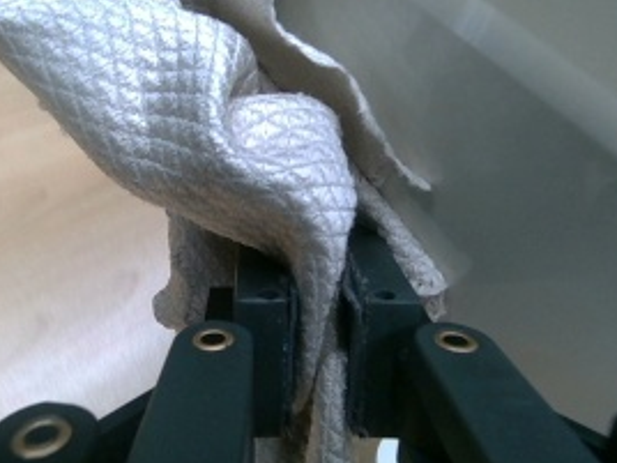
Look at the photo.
Of pixel [143, 362] and pixel [215, 130], the shallower in depth is pixel [215, 130].
The distance between the lens and pixel [212, 369] is 0.064 meters.
The depth of pixel [422, 337] is 0.073 meters.
From the camera's viewpoint, the farther of pixel [141, 249] and pixel [235, 369] is pixel [141, 249].
Relative to the camera, pixel [265, 305] sits at a depth of 0.077 meters.
